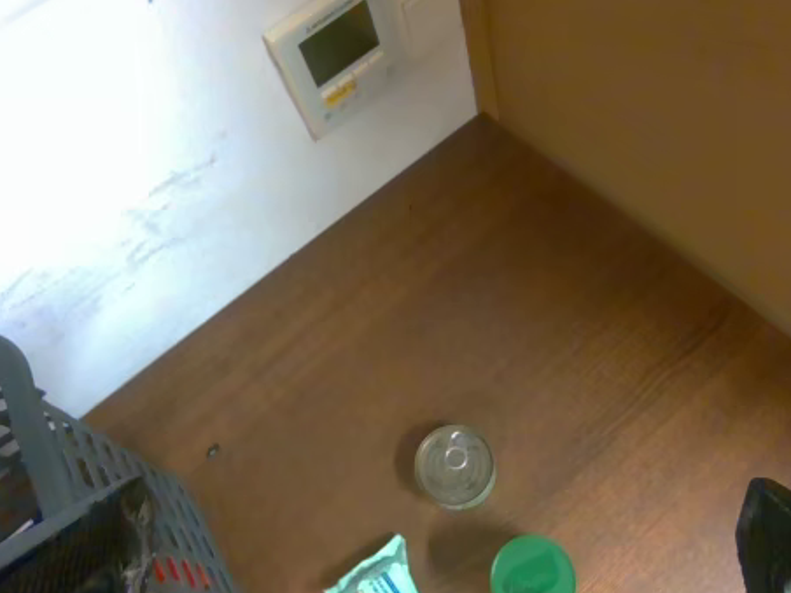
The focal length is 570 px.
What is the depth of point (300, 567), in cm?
53.8
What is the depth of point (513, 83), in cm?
68.2
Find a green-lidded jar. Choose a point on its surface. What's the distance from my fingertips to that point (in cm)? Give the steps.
Where the fingertips would meet: at (450, 507), depth ≈ 9.5 cm
Green-lidded jar: at (532, 565), depth ≈ 43.7 cm
Ahead = object depth − fingertip depth = 43.7 − 9.5 = 34.2 cm
Right of the fingertips ≈ 6.3 cm
Down from the fingertips ≈ 17.2 cm
Distance = √(ahead² + right² + down²) = √(34.2² + 6.3² + 17.2²) = 38.8 cm
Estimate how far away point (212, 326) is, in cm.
67.8
